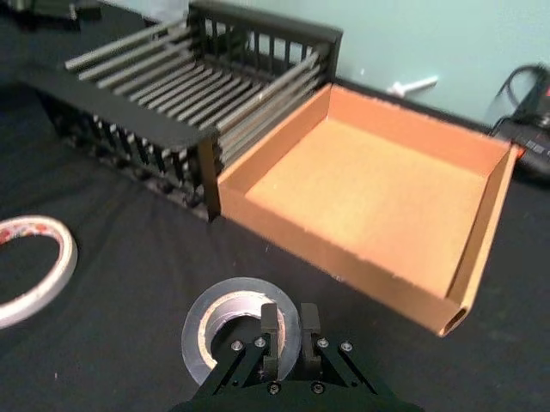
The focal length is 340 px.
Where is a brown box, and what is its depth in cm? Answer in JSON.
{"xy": [384, 193], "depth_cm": 32.2}
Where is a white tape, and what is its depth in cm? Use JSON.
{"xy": [26, 305], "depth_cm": 23.1}
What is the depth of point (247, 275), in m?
0.259
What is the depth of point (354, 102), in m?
0.379
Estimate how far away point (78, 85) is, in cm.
28.1
